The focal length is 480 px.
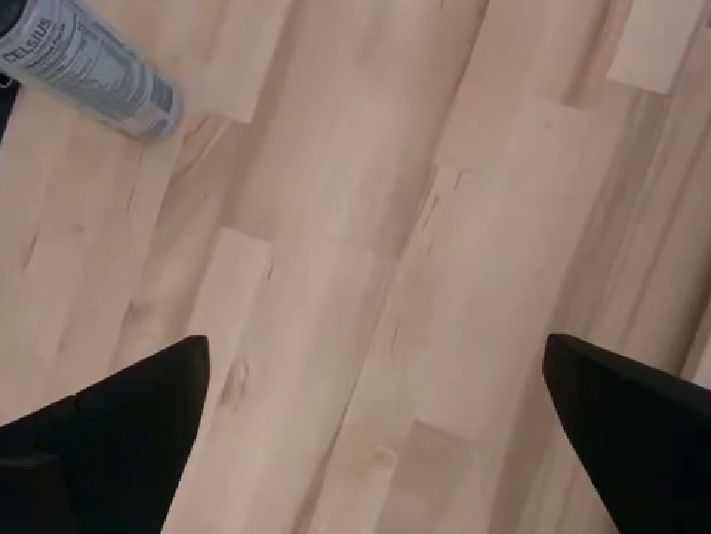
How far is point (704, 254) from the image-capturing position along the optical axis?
0.328 meters

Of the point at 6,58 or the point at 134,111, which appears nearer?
the point at 6,58

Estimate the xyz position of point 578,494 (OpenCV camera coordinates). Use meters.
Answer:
(0.153, 0.156, 0.332)

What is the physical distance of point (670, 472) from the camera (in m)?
0.074

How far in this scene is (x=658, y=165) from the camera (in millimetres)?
332

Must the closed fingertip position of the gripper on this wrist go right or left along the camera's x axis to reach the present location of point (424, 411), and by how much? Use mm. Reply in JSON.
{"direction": "right", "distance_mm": 42}

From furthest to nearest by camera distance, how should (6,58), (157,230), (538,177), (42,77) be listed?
(157,230), (538,177), (42,77), (6,58)

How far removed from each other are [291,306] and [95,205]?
17.6cm

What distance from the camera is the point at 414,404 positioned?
34.3 centimetres

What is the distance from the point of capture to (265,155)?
0.358 m

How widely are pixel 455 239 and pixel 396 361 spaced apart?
0.096 metres

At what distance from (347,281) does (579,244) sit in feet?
0.536

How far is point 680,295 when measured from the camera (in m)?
0.328

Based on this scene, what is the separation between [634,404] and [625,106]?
1.045ft

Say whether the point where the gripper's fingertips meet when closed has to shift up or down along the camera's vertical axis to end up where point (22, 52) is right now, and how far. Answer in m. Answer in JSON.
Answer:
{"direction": "up", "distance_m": 0.123}

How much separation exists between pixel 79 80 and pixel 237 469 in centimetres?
28.0

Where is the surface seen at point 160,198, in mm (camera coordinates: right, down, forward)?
(-151, -53, 365)

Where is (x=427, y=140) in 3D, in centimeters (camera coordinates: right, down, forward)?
(5.1, -9.1, 34.7)

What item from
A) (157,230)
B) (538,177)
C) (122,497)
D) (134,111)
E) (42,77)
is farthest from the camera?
(157,230)

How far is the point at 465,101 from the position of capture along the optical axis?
0.345 meters

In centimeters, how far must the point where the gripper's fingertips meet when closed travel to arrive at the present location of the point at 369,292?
23.9

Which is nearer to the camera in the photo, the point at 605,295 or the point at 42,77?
the point at 42,77

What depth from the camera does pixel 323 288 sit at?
1.153 feet

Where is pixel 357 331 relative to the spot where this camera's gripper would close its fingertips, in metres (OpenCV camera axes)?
(-0.005, 0.027, 0.239)

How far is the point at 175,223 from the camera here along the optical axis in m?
0.363

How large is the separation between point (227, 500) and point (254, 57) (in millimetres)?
335

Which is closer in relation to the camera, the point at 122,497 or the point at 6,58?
the point at 122,497
